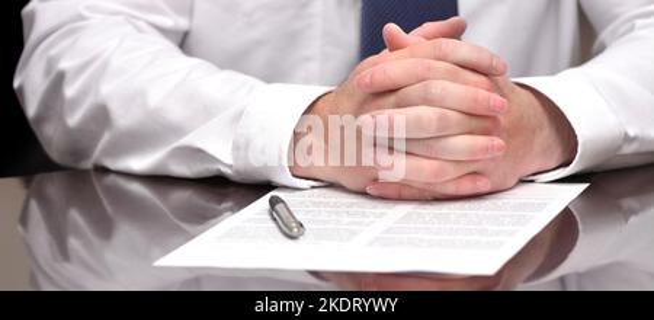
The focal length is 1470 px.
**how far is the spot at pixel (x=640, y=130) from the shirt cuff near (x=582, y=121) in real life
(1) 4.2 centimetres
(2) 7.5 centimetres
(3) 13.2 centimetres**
(2) 7.5 centimetres

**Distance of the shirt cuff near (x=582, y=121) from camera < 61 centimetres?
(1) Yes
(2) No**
(2) No

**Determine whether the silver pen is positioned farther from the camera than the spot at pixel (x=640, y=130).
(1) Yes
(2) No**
(2) No

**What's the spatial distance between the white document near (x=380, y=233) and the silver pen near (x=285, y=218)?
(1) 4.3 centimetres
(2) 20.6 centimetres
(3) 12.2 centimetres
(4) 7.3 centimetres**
(4) 7.3 centimetres

